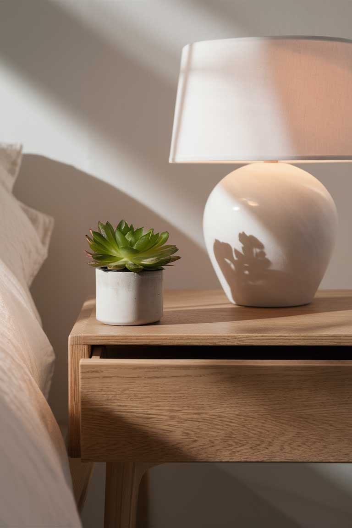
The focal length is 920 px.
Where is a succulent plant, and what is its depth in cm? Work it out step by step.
Position in the image: (129, 247)
Opposite edges: (89, 243), (179, 257)
Size in pixels = sqrt((179 - 89)**2 + (257 - 243)**2) = 91 px
Real size ~ 11.8 cm
Distance = focal length * real size / size in pixels = 920 * 11.8 / 91 = 119.3 cm
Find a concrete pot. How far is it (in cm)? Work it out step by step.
Position in the image: (129, 297)
Opposite edges: (96, 295), (162, 299)
Size in pixels = sqrt((162 - 96)**2 + (299 - 295)**2) = 66 px
Real size ~ 8.4 cm
Distance = focal length * real size / size in pixels = 920 * 8.4 / 66 = 117.1 cm
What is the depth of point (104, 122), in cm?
157.0
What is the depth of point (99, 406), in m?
1.102
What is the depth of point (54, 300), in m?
1.599
